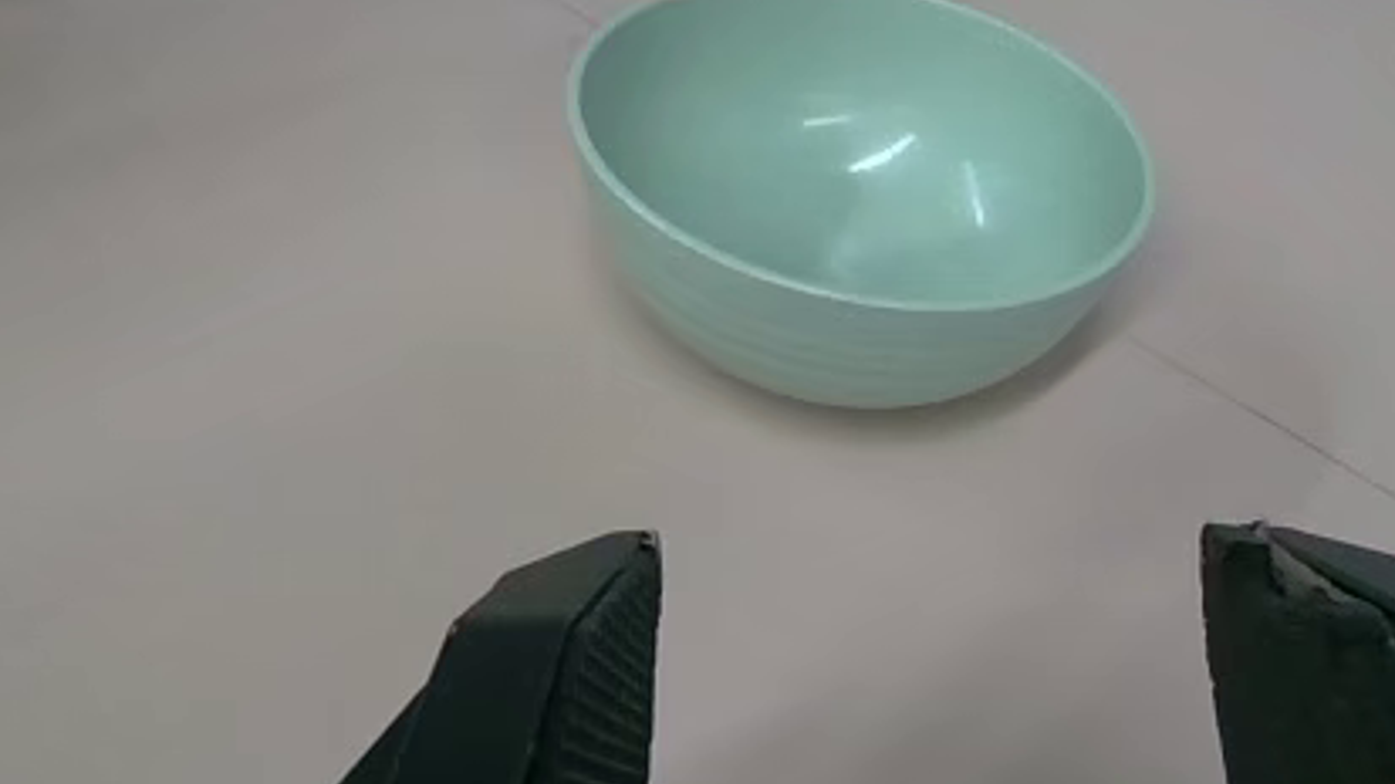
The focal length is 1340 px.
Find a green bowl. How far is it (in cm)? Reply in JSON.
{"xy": [859, 180], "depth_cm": 34.4}
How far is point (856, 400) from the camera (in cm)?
28.2
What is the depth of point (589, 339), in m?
0.31
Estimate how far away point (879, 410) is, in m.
0.31
